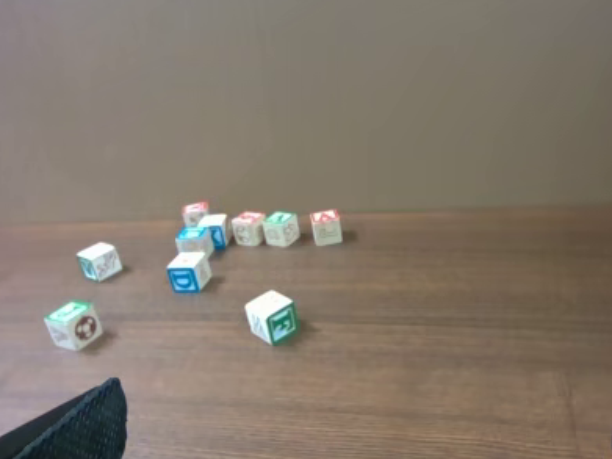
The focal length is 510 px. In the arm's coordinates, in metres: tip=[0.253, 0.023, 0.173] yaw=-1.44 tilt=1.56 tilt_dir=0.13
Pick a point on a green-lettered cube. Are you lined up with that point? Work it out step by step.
Green-lettered cube: pixel (273, 318)
Spot straight below the gripper: below the image
Offset right in the image: about -0.097 m
Offset up in the image: about 0.270 m
Image right, in the arm's axes = (cos(yaw), sin(yaw)) = (cos(-1.44), sin(-1.44)) = (0.130, -0.991)
Image up, in the arm's axes = (-sin(yaw), cos(yaw)) = (0.991, 0.130)
Move = offset right * image right + offset up * image up = -0.097 * (0.130, -0.991) + 0.270 * (0.991, 0.130) = (0.255, 0.131) m
New position = tip + move = (0.253, 0.023) + (0.255, 0.131) = (0.508, 0.154) m
Distance to move = sqrt(0.255^2 + 0.131^2) = 0.287 m
Lined up (within 0.02 m)? 0.287 >= 0.02, so no
